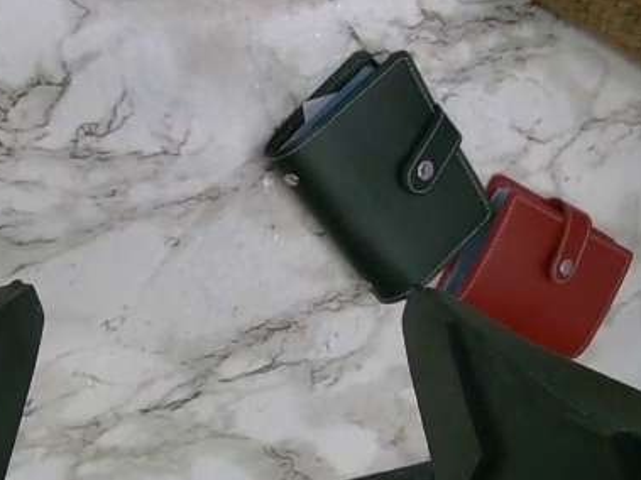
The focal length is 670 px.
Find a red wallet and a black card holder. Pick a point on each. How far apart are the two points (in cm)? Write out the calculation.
Red wallet: pixel (540, 269), depth ≈ 35.5 cm
Black card holder: pixel (378, 166), depth ≈ 30.6 cm
Difference across the image ≈ 11.0 cm
Depth difference = 35.5 − 30.6 = 4.9 cm
Distance = √(difference across the image² + depth difference²) = √(11.0² + 4.9²) = 12.0 cm
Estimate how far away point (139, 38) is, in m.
0.28
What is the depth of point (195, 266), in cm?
30.9
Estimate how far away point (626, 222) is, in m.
0.40
